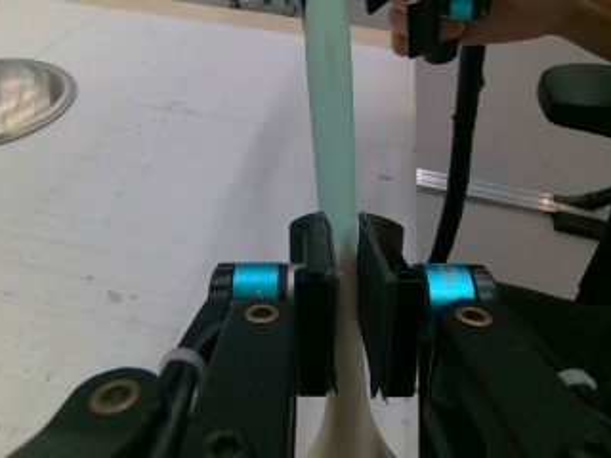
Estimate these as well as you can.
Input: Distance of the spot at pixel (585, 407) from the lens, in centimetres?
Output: 4.9
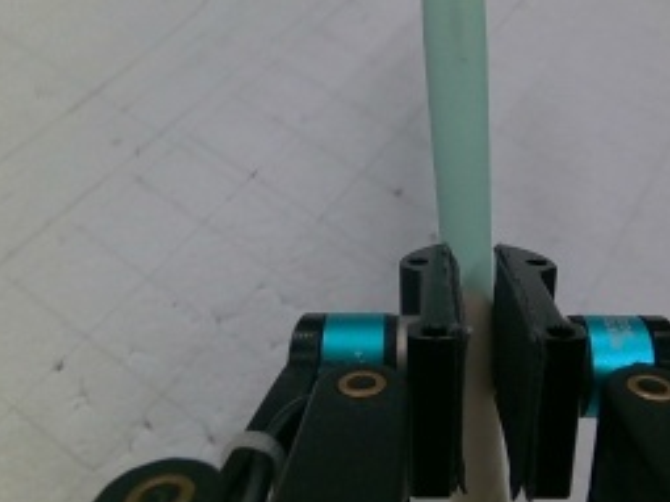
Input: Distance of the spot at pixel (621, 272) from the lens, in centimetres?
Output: 14.9
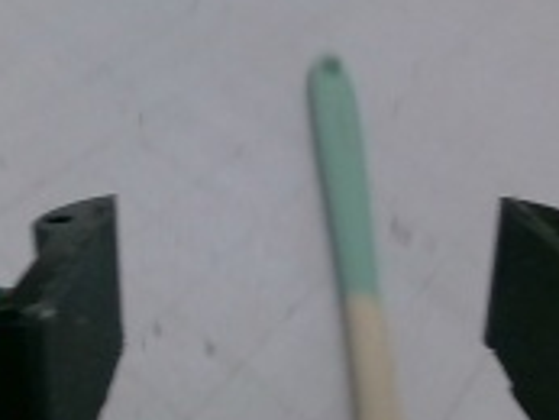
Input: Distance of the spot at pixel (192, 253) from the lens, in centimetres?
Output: 19.7
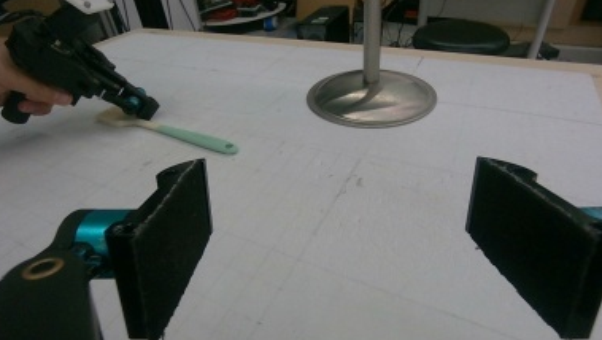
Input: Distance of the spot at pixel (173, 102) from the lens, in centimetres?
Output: 43.4
